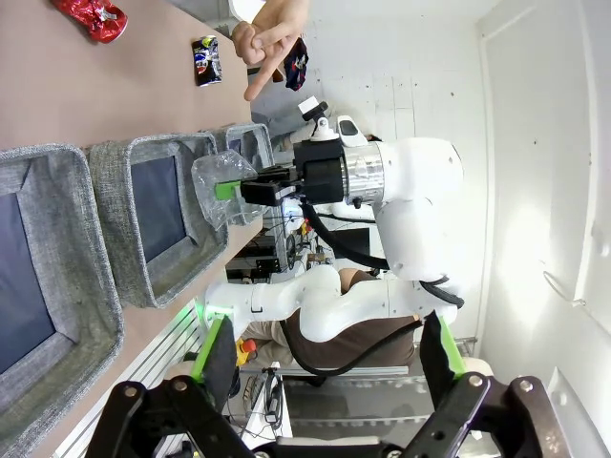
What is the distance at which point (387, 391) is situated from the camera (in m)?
3.350

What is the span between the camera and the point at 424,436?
0.240 ft

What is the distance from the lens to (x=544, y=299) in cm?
231.7

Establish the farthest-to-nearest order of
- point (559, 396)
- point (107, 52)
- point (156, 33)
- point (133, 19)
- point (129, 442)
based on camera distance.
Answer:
1. point (559, 396)
2. point (156, 33)
3. point (133, 19)
4. point (107, 52)
5. point (129, 442)

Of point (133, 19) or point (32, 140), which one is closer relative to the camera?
point (32, 140)

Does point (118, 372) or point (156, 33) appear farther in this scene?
point (156, 33)

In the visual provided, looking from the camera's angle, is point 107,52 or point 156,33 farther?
point 156,33

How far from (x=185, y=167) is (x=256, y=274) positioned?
66.72 inches

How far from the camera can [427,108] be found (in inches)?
130.94

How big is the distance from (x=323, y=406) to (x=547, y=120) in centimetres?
332.5

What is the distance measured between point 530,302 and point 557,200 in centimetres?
97.5

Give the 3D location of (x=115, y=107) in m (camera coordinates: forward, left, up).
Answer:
(0.431, 0.283, 0.187)

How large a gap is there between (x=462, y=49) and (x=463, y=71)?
0.815 feet

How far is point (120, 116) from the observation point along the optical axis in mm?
444

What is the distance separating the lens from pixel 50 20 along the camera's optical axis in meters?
0.272

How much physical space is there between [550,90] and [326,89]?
2.223m

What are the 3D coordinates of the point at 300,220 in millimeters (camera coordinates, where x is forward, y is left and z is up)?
(2290, 56, 91)

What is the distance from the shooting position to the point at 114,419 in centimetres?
8.0

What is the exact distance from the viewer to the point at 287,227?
2.150 m

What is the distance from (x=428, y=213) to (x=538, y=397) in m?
0.421

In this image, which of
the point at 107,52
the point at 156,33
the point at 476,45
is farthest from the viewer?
the point at 476,45

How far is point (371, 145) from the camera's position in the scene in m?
0.459

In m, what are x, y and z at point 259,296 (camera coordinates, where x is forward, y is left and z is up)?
(0.966, 0.140, -0.175)
